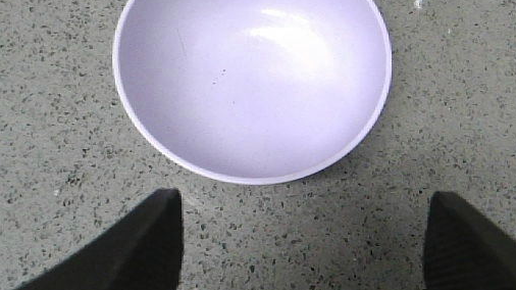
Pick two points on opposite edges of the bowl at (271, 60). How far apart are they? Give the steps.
True size ≈ 13.2 cm
Endpoints: (113, 60), (391, 60)
Apparent size = 391 − 113 = 278 px
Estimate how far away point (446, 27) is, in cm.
33.6
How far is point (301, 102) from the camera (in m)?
0.287
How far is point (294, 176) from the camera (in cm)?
22.4
